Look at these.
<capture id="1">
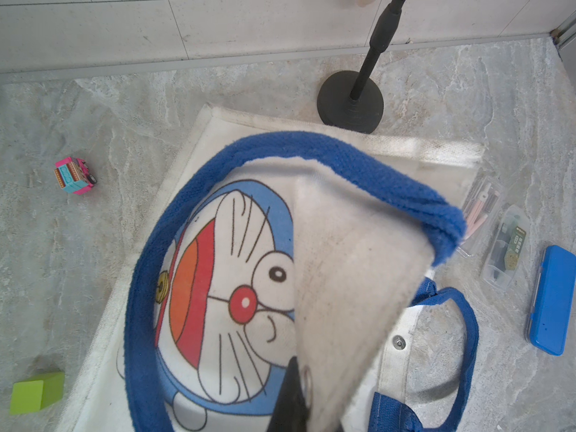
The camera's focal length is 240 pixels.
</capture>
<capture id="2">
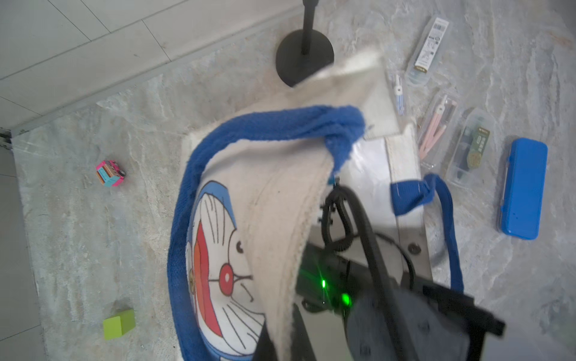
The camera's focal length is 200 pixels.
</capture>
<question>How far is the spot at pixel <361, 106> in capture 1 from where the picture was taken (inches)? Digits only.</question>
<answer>15.5</answer>
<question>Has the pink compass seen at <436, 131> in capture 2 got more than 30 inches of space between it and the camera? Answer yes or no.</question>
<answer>No</answer>
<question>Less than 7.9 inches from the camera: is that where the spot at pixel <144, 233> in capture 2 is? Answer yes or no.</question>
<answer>No</answer>
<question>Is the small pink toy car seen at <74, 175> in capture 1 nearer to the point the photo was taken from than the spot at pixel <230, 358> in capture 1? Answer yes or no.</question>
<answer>No</answer>
